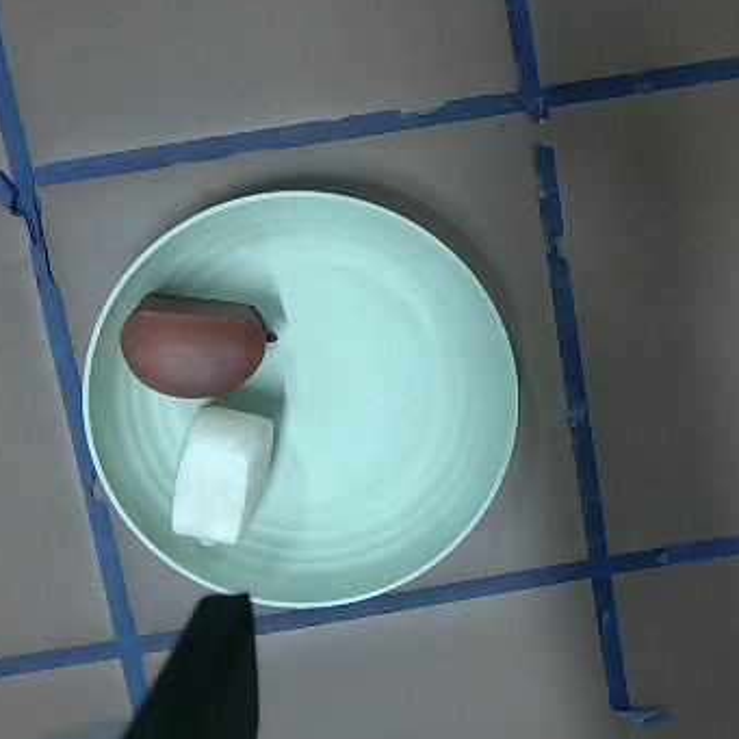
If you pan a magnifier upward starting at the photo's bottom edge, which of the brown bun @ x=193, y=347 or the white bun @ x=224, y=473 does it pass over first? The white bun
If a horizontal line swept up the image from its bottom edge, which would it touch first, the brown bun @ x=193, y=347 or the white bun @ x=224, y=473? The white bun
